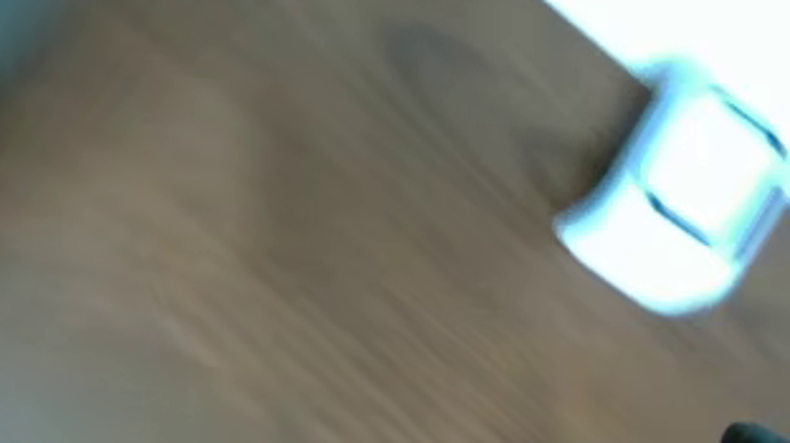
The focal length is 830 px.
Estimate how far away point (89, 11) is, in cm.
49.0
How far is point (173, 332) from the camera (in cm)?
45.6
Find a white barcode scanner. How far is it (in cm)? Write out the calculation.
Location: (672, 224)
Endpoints: (619, 290), (745, 109)
Span in the image = √((745 − 619)² + (290 − 109)²) = 221 px
Real span ≈ 13.6 cm
Depth = focal length × real span ÷ span in the image = 830 × 13.6 ÷ 221 = 51.1 cm
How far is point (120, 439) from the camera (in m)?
0.433
